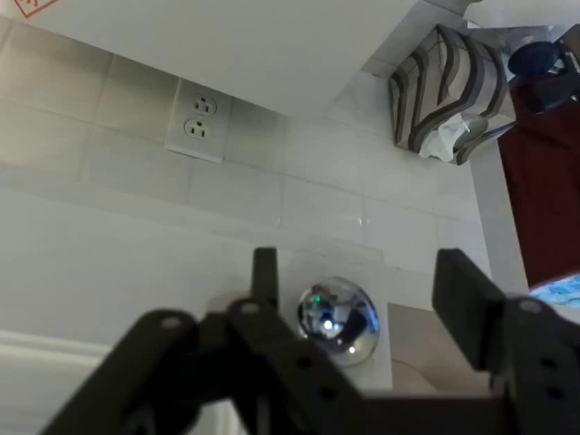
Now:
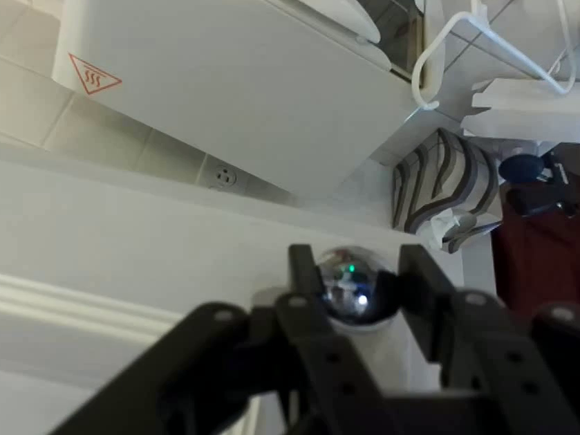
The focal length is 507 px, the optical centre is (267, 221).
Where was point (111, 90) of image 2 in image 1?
[53, 8]
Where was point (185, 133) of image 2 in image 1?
[151, 55]
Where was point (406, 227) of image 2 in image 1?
[410, 142]
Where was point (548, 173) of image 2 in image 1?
[560, 64]
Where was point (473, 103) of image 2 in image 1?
out of view
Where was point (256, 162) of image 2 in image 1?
[238, 81]
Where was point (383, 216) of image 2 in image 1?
[383, 133]
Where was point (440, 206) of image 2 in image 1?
[448, 112]
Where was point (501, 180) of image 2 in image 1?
[510, 77]
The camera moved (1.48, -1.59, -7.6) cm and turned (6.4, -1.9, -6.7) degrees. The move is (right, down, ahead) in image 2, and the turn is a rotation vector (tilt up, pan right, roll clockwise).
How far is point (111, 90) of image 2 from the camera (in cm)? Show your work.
In image 1: (53, 8)
Lens distortion: small
Corrected for the turn = (53, 8) rotated by (-6.4, 1.9, 6.7) degrees = (102, 53)
Parallax in y = 53 - 90 = -37 px
Pixels from centre = 53 - 221 = -168 px
Depth = (focal length · move down - pixels from centre · move ahead) / parallax = (507 · (-1.59) - (-168) · (-7.6)) / (-37) = (-806.13 - 1276.8) / (-37) = -2082.93 / (-37) = 56.3 cm
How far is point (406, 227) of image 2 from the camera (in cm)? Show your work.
In image 1: (410, 142)
Lens distortion: small
Corrected for the turn = (410, 142) rotated by (-6.4, 1.9, 6.7) degrees = (432, 217)
Parallax in x = 432 - 406 = 26 px
Pixels from centre = 432 - 267 = 165 px
Depth = (focal length · move right - pixels from centre · move ahead) / parallax = (507 · 1.48 - 165 · (-7.6)) / 26 = (750.36 - (-1254)) / 26 = 2004.36 / 26 = 77.1 cm
